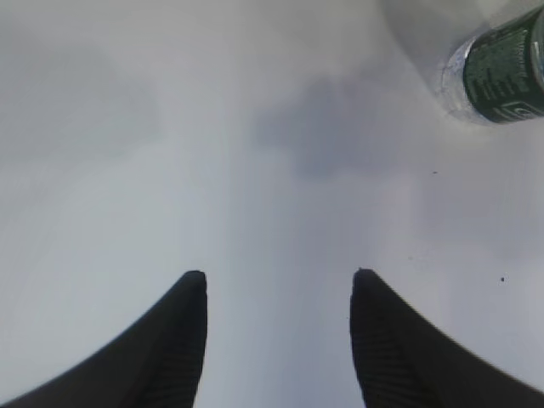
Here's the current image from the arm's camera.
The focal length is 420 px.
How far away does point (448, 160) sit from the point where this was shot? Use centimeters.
about 29.4 cm

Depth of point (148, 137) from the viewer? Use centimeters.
about 26.2 cm

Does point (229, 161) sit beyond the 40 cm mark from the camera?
nope

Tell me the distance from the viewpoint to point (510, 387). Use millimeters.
about 66 mm

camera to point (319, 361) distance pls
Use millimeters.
about 285 mm

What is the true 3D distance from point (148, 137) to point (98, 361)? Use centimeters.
about 20.2 cm

